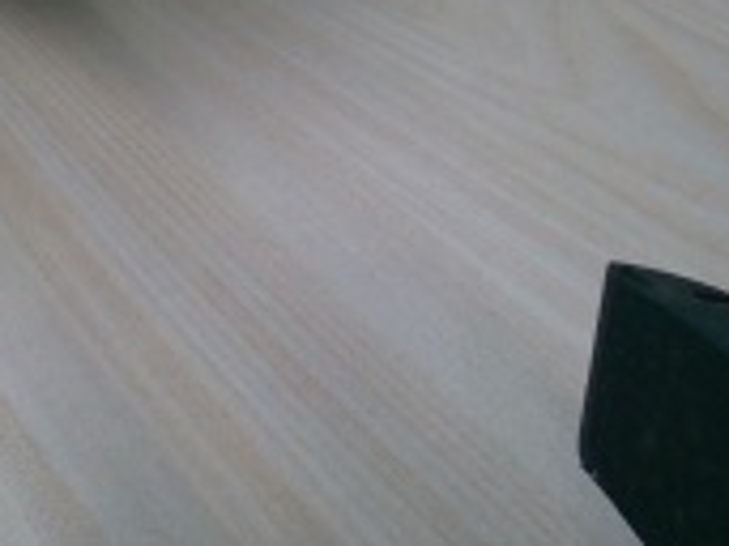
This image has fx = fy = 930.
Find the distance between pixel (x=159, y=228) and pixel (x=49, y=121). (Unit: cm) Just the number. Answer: 4.2
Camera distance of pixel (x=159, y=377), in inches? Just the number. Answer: 6.2
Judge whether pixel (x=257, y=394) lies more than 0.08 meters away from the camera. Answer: Yes
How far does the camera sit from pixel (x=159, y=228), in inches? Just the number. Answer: 7.0
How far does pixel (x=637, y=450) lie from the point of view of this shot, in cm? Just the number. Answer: 9.8
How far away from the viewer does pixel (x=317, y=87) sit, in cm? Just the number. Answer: 20.0
